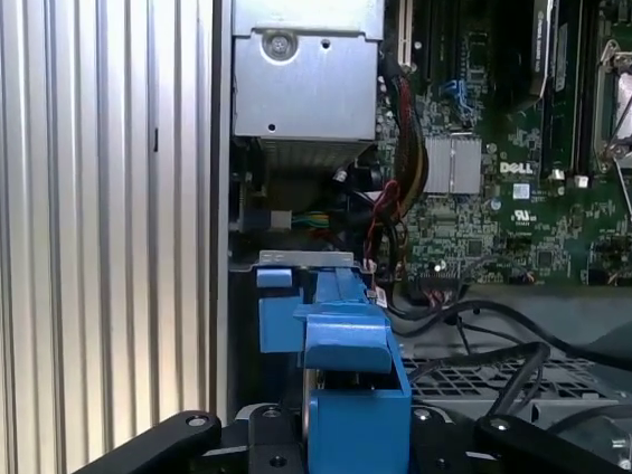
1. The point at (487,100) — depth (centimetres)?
The depth is 35.0 cm.
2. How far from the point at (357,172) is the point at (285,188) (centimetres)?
About 5.5 cm apart.
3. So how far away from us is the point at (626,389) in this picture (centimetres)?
Maybe 29.4 cm.
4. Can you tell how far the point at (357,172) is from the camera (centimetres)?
Close to 33.1 cm.
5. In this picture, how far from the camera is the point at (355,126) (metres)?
That's 0.197 m.
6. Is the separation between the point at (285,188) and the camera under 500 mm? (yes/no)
yes
